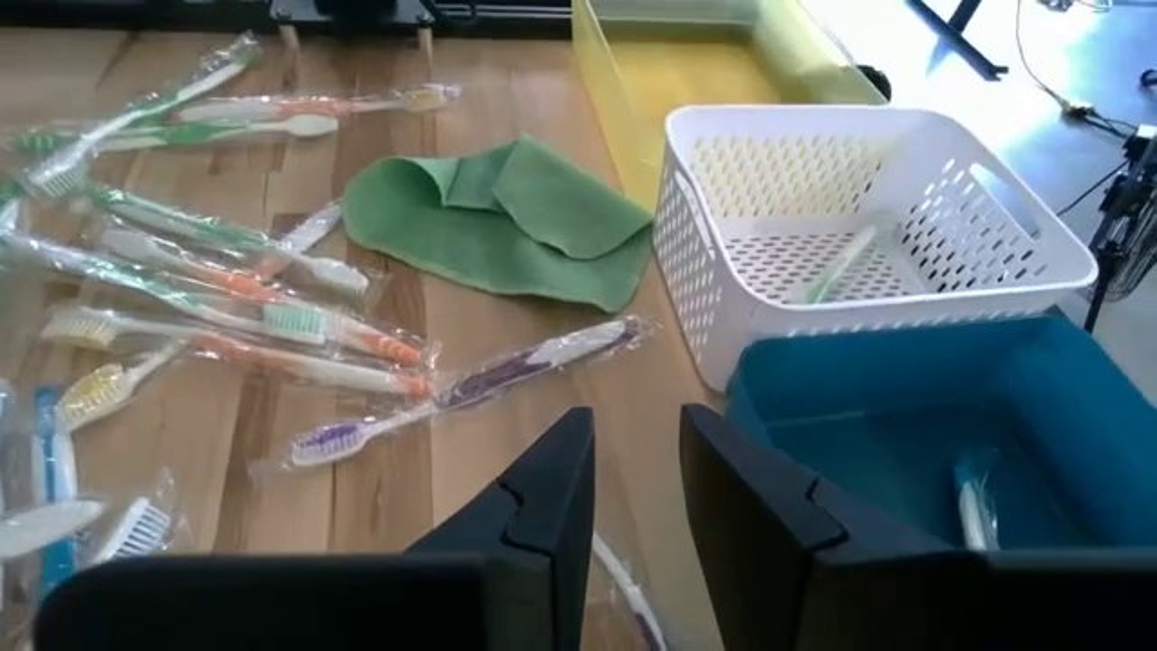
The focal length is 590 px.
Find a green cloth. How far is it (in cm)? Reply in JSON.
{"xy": [496, 217], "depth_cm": 36.5}
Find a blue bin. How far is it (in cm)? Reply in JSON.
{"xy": [877, 404], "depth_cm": 30.7}
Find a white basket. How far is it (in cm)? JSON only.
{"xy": [785, 174], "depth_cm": 36.9}
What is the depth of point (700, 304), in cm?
29.6
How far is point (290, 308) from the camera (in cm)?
29.3
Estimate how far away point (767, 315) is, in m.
0.244
